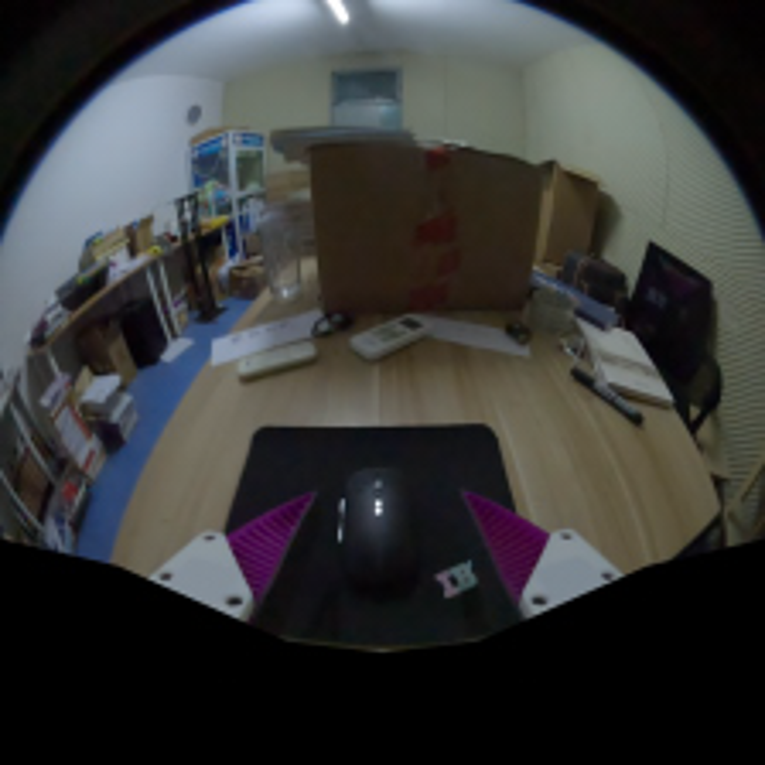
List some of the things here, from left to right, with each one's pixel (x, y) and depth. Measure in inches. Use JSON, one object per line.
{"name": "white paper sheet", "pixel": [227, 350], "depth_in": 17.9}
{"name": "cardboard box", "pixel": [247, 281], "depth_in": 94.2}
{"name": "clear glass cup", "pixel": [281, 244], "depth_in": 20.0}
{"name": "white remote control", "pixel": [298, 353], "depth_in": 16.3}
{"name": "black computer mouse", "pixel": [377, 510], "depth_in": 7.2}
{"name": "white remote control", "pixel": [391, 336], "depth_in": 17.2}
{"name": "cardboard box", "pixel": [397, 227], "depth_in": 16.9}
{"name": "black mouse pad", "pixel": [459, 595], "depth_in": 6.8}
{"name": "white paper sheet", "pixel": [479, 336], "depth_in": 18.5}
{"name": "cardboard box", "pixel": [568, 213], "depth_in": 58.5}
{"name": "black marker pen", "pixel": [582, 377], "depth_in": 14.5}
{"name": "open notebook", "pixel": [619, 360], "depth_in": 15.5}

